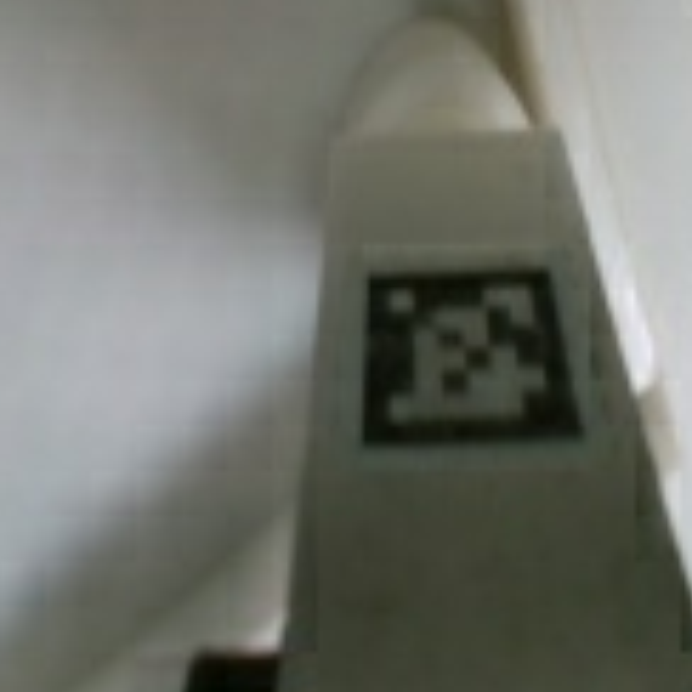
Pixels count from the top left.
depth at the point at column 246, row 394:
0.159 m
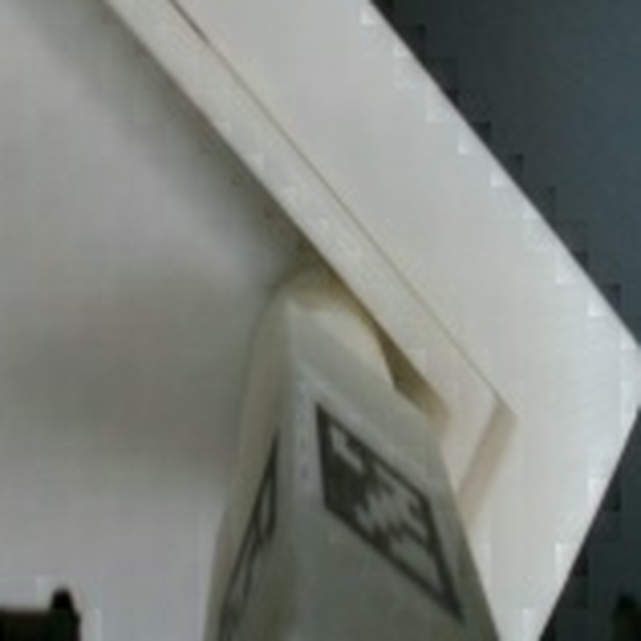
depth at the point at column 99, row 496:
0.153 m
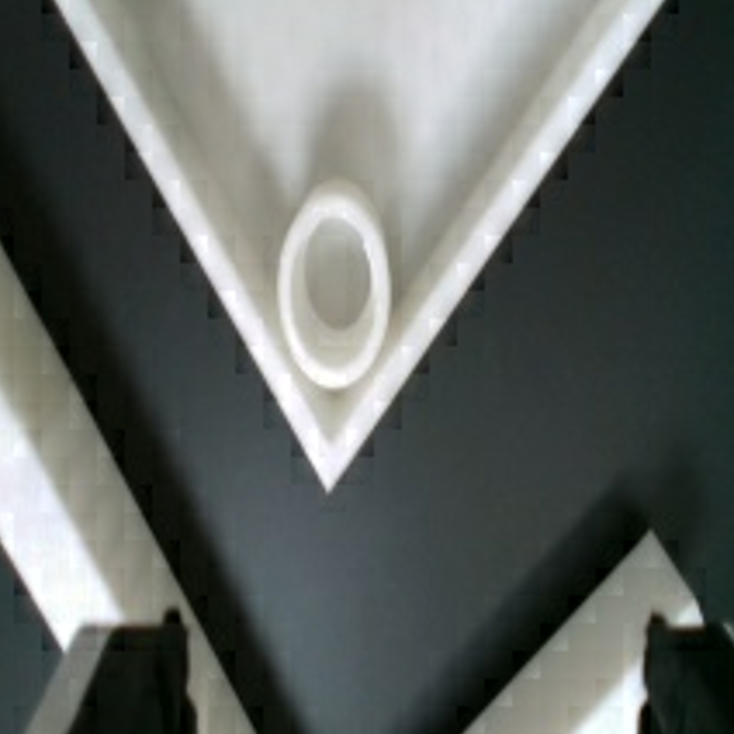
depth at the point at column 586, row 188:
0.184 m
